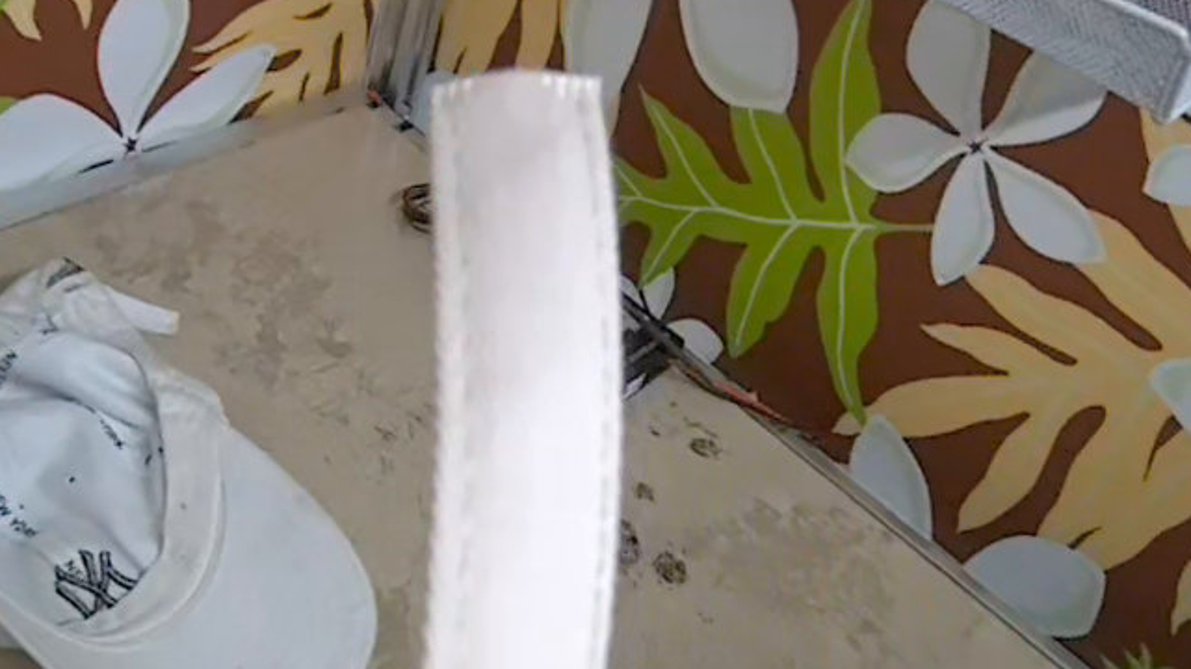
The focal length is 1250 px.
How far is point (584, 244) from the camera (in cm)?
10.4
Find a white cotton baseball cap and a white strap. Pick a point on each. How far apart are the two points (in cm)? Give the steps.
White cotton baseball cap: at (67, 515), depth ≈ 55.6 cm
White strap: at (526, 214), depth ≈ 10.5 cm
Offset in the image plane ≈ 18.8 cm
Depth offset = 55.6 − 10.5 = 45.1 cm
Total distance = √(offset in the image plane² + depth offset²) = √(18.8² + 45.1²) = 48.9 cm
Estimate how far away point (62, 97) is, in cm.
72.2
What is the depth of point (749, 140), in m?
0.767
